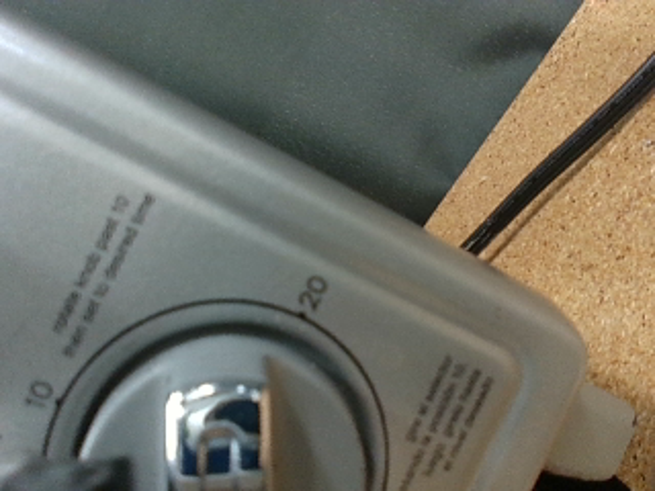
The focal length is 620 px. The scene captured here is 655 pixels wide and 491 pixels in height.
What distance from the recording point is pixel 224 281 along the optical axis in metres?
0.078

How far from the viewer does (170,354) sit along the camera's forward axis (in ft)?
0.251

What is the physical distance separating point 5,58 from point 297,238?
0.040m

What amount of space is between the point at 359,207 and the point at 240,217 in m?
0.016

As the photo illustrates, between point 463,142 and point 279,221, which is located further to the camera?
point 463,142

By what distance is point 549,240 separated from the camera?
0.241 m

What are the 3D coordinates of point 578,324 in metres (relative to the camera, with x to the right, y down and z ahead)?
(0.078, 0.026, 0.205)

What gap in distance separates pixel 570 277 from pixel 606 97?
0.083 metres

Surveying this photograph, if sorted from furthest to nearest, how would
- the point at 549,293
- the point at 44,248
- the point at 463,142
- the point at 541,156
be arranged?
the point at 463,142, the point at 541,156, the point at 549,293, the point at 44,248

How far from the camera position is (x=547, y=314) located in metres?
0.090

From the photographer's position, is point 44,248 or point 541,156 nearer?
point 44,248

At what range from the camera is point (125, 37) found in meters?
0.319

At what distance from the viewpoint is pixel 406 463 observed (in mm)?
85

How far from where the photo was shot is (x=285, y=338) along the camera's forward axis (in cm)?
8.0

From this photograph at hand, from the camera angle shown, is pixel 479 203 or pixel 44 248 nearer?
pixel 44 248

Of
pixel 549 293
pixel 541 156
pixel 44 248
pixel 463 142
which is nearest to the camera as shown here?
pixel 44 248

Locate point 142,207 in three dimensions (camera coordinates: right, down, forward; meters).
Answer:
(-0.024, -0.004, 0.076)

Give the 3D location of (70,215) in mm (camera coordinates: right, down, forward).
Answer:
(-32, -3, 74)

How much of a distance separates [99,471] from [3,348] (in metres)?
0.018

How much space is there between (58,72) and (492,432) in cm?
7.3

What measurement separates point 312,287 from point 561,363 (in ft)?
0.126

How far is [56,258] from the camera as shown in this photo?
0.245ft

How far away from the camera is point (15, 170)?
0.073 metres
